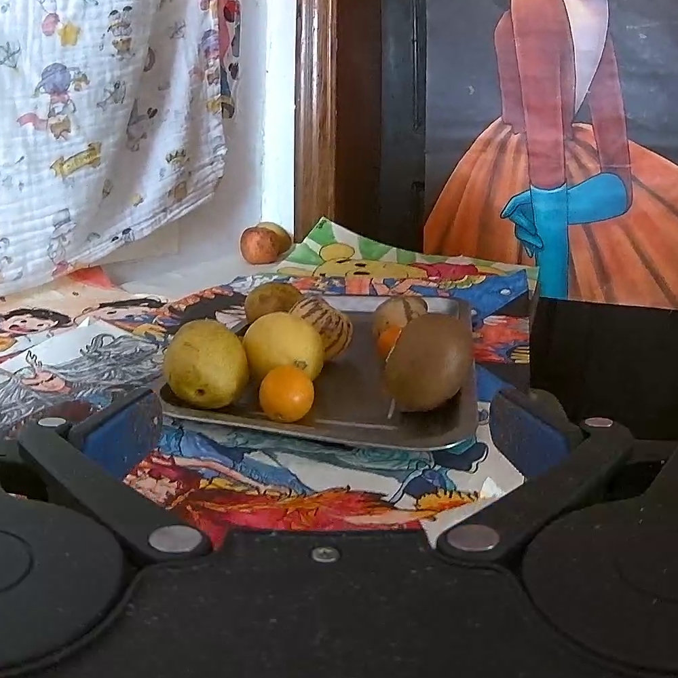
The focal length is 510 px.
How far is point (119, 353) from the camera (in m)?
0.388
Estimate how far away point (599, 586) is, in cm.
4.2
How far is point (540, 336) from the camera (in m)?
0.960
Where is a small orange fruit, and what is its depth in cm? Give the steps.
Location: (286, 393)
Edge pixels: (258, 394), (314, 394)
Span in the image = 314 - 258 = 56 px
Actual span ~ 3.3 cm
Depth = focal length * actual span / span in the image = 510 * 3.3 / 56 = 30.1 cm
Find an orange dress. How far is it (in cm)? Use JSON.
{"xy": [564, 73], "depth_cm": 84.7}
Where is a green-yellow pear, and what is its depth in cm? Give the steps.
Location: (205, 362)
Edge pixels: (163, 364), (248, 364)
Span in the image = 248 - 163 = 85 px
Actual span ~ 5.3 cm
Depth = focal length * actual span / span in the image = 510 * 5.3 / 85 = 31.8 cm
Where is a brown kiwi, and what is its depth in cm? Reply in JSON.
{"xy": [427, 360], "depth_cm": 29.2}
